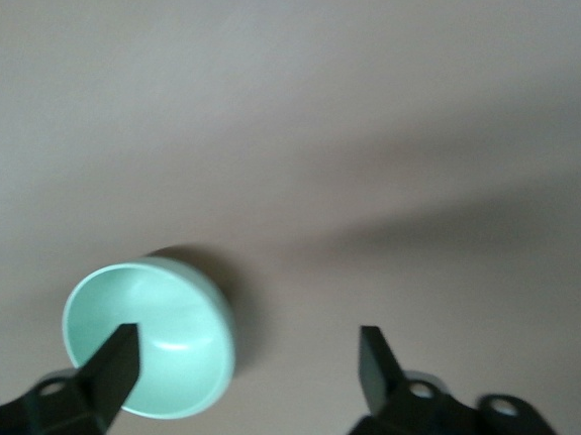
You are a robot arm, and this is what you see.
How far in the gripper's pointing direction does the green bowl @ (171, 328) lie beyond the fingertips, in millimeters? Around 155 mm forward.
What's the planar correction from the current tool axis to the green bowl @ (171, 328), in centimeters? It's 7.8 cm to the left and 7.1 cm down.
